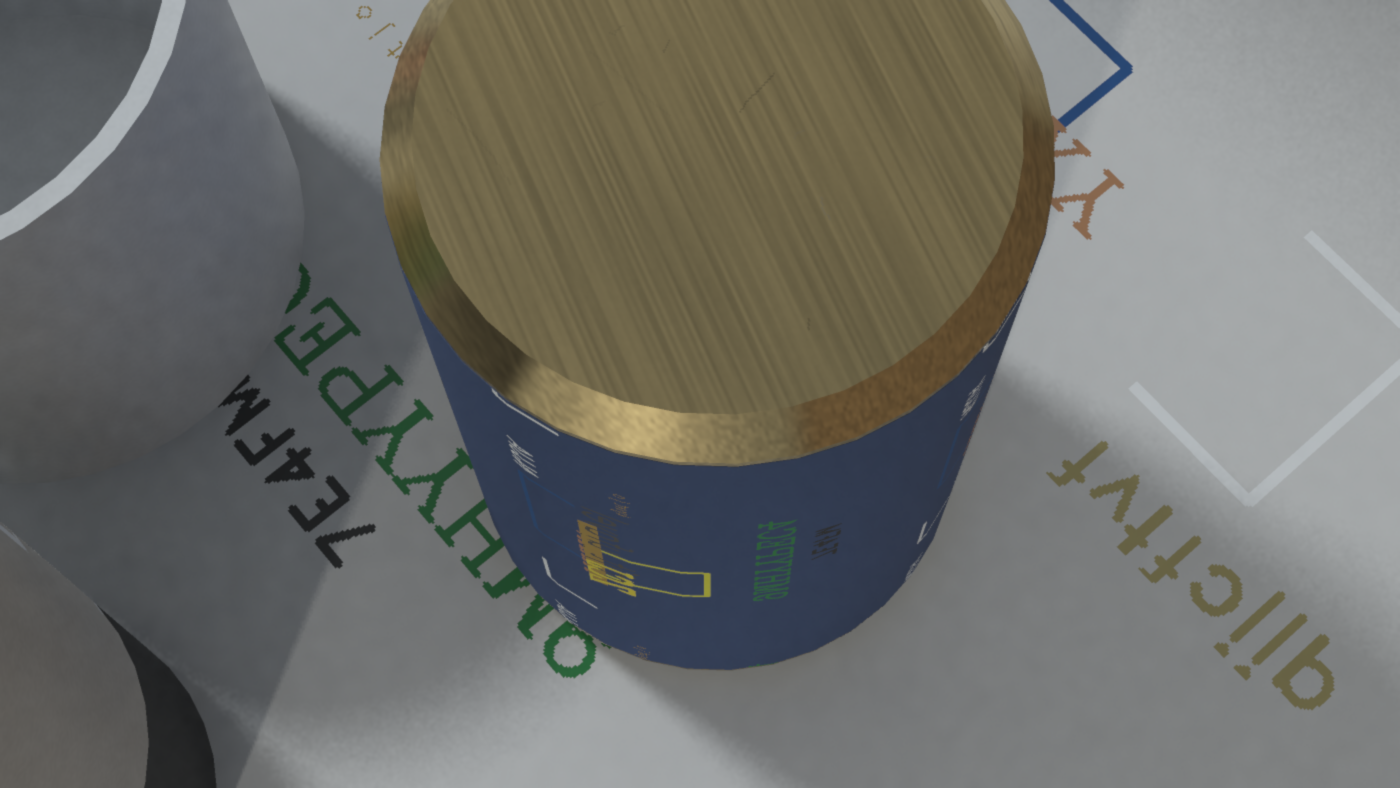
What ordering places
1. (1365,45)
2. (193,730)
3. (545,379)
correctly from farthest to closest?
(1365,45) > (193,730) > (545,379)

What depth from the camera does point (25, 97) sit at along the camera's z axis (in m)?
0.34

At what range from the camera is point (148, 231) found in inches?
10.88

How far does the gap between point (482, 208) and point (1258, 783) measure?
0.16 meters

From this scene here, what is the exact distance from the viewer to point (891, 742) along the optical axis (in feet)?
1.02

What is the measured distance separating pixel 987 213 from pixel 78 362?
13.7cm

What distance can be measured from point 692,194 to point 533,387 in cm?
2.7

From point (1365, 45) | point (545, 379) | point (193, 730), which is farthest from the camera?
point (1365, 45)

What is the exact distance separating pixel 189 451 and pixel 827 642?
0.344 ft

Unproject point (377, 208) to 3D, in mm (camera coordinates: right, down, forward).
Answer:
(-53, -31, 341)

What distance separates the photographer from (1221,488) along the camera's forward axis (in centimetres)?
32.4

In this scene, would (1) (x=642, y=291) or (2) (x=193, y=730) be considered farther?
(2) (x=193, y=730)

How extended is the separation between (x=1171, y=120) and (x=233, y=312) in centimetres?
15.6

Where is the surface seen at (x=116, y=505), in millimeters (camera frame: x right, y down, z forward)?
(-91, 17, 324)

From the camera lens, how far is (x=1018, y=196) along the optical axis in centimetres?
22.1

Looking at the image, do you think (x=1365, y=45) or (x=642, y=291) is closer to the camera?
(x=642, y=291)

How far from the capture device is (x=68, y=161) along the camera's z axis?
34.0cm

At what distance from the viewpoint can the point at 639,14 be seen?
8.98 inches

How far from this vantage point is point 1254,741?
31.1 centimetres

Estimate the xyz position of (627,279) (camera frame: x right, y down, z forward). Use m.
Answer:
(-0.008, -0.012, 0.217)

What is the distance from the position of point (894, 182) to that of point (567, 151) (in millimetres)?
35

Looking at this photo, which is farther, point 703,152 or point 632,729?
point 632,729

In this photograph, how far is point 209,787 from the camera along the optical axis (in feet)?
1.00
